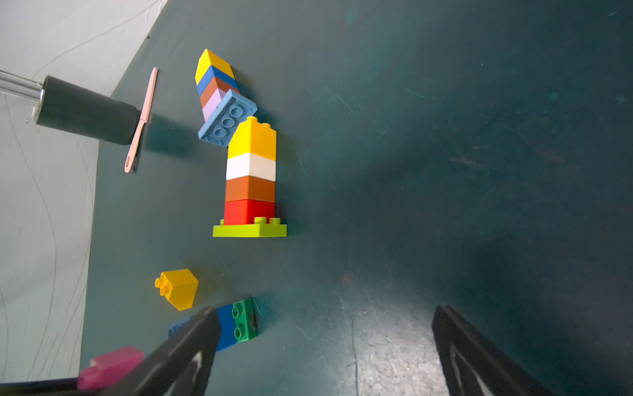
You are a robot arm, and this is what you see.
how far left or right do the fingers have to go to be in line with the light blue plate near (227, 118) left 10.5 cm
Depth reading at the light blue plate near (227, 118)? about 24.7 cm
In the gripper's own frame, what's the up/down move from the current aim to the light blue plate near (227, 118)? up 4.9 cm
